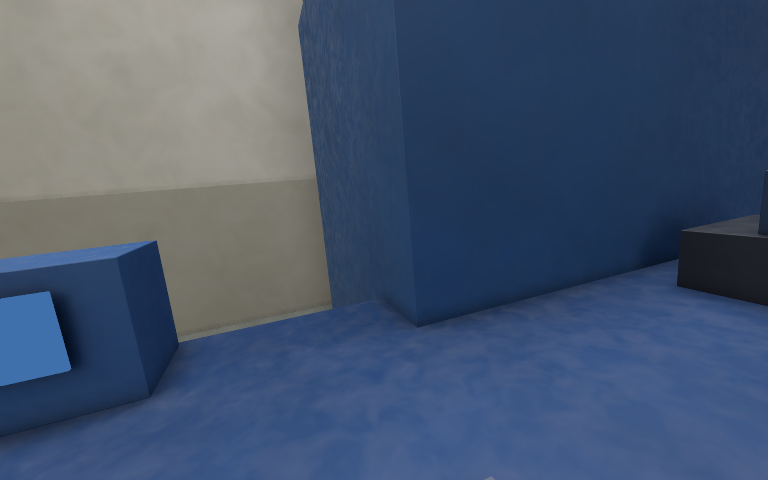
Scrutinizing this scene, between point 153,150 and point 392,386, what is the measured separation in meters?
3.08

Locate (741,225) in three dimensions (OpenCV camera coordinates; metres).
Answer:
(0.781, -0.032, 0.692)

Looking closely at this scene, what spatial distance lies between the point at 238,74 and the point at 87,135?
1.26m

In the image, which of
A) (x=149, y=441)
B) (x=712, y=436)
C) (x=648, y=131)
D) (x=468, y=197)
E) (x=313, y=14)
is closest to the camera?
(x=712, y=436)

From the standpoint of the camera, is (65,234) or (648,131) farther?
(65,234)

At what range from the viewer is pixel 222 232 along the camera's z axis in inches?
108.46

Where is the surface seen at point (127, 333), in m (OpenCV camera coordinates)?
(-0.371, 0.135, 0.458)

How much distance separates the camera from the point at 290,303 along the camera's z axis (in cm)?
304.5

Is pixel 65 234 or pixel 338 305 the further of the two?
pixel 65 234

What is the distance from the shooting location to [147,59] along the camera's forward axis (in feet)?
8.39

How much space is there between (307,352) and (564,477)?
0.41m

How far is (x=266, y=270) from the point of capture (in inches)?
115.21

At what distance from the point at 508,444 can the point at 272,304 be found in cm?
292.5

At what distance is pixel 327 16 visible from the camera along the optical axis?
3.011ft

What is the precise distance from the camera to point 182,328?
2742 mm

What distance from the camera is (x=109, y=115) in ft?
8.27

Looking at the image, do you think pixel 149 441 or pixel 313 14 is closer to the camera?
pixel 149 441

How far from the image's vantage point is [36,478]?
35.1cm

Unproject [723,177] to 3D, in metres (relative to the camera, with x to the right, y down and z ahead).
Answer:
(1.011, -0.186, 0.942)

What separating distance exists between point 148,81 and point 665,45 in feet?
10.74

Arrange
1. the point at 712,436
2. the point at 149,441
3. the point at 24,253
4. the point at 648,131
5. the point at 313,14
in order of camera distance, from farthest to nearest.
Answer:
1. the point at 24,253
2. the point at 313,14
3. the point at 648,131
4. the point at 149,441
5. the point at 712,436

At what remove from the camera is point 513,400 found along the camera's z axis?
406 millimetres

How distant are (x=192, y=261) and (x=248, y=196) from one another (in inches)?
28.48
